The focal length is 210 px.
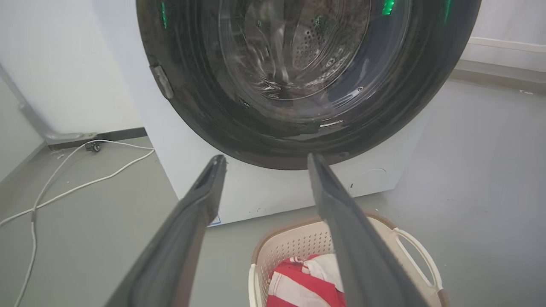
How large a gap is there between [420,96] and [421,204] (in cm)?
39.7

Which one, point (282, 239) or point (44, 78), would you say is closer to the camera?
point (282, 239)

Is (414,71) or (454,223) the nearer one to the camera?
(414,71)

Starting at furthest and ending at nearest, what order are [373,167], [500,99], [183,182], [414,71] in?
[500,99]
[373,167]
[183,182]
[414,71]

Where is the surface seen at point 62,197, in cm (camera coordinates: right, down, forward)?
(-77.6, 18.7, 73.8)

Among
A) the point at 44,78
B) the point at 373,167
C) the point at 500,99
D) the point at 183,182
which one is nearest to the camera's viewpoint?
the point at 183,182

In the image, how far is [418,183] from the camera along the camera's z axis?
68.4cm

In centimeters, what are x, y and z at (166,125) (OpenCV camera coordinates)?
(-18.7, -3.8, 36.8)

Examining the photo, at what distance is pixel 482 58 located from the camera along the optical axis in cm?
138.0

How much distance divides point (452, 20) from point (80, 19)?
1061 millimetres

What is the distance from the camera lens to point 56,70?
0.773 meters

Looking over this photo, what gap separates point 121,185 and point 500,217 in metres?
1.249

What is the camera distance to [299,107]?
431 millimetres

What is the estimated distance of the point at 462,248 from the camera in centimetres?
50.8

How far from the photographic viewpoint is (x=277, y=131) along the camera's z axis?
40.5cm

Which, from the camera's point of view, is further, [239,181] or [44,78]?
[44,78]

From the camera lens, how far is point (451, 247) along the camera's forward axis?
0.511m

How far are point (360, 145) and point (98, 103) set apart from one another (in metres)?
1.071

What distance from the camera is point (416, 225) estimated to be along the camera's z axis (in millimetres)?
567

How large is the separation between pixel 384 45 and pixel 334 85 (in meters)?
0.111

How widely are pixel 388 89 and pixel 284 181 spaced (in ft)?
0.994

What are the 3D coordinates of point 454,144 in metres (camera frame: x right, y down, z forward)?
(0.742, -0.012, 0.826)

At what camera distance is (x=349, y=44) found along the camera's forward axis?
397 mm
